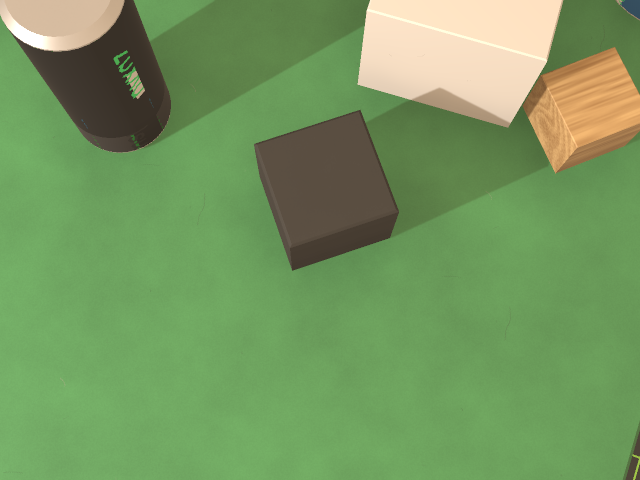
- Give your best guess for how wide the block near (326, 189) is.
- 5.7 cm
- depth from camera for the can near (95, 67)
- 38.9 cm
